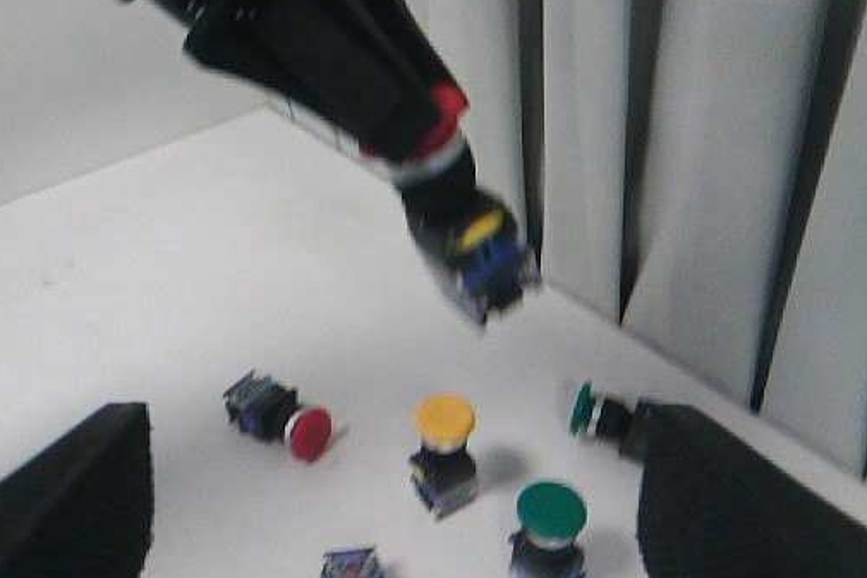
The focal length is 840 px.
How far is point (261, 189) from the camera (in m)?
0.886
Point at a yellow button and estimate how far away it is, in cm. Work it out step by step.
Pixel: (445, 417)
Edges: (416, 420), (474, 420)
Size in pixels = 474 - 416 = 58 px
True size ≈ 3.6 cm
Depth = focal length × true size / size in pixels = 840 × 3.6 / 58 = 52.1 cm
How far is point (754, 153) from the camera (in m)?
0.504
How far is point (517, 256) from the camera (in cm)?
30.0
